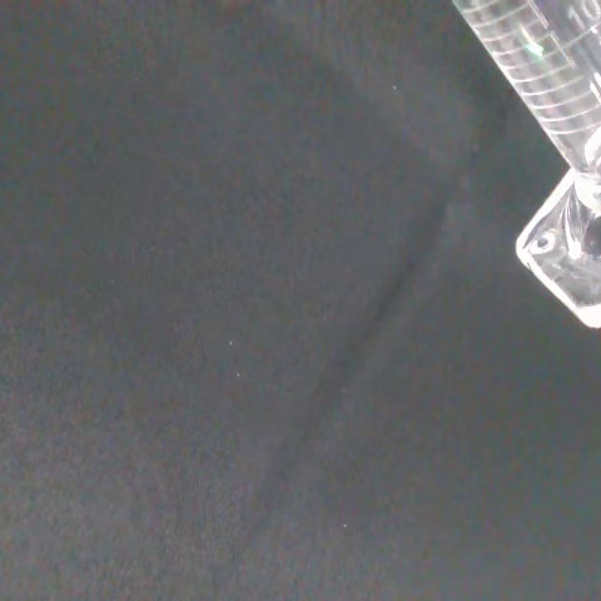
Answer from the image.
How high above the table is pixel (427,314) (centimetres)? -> 0.0 cm
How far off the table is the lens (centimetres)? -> 26.2 cm
